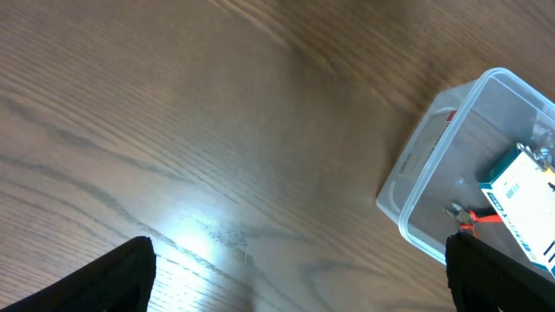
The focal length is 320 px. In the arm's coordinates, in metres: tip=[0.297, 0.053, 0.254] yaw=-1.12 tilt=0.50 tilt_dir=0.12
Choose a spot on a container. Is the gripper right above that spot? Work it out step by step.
Container: pixel (492, 113)
Where the gripper would land: (268, 169)
Offset right in the picture ≈ 0.277 m
Offset up in the picture ≈ 0.070 m
Picture right, in the arm's axes = (cos(yaw), sin(yaw)) = (cos(-1.12), sin(-1.12)) = (0.436, -0.900)
Picture up, in the arm's axes = (-sin(yaw), cos(yaw)) = (0.900, 0.436)
Move = offset right · picture right + offset up · picture up = 0.277 · (0.436, -0.900) + 0.070 · (0.900, 0.436) = (0.184, -0.219) m
Target = tip + move = (0.297, 0.053) + (0.184, -0.219) = (0.481, -0.166) m
Length of the move = √(0.184² + (-0.219)²) = 0.286 m
Lined up (within 0.02 m)? 0.286 ≥ 0.02, so no
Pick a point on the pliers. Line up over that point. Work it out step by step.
Pliers: pixel (466, 217)
Where the gripper would land: (268, 169)
Offset right in the picture ≈ 0.246 m
Offset up in the picture ≈ -0.061 m
Picture right, in the arm's axes = (cos(yaw), sin(yaw)) = (cos(-1.12), sin(-1.12)) = (0.436, -0.900)
Picture up, in the arm's axes = (-sin(yaw), cos(yaw)) = (0.900, 0.436)
Move = offset right · picture right + offset up · picture up = 0.246 · (0.436, -0.900) + (-0.061) · (0.900, 0.436) = (0.052, -0.248) m
Target = tip + move = (0.297, 0.053) + (0.052, -0.248) = (0.349, -0.195) m
Length of the move = √(0.052² + (-0.248)²) = 0.253 m
Lined up before moving (within 0.02 m)? 0.253 ≥ 0.02, so no
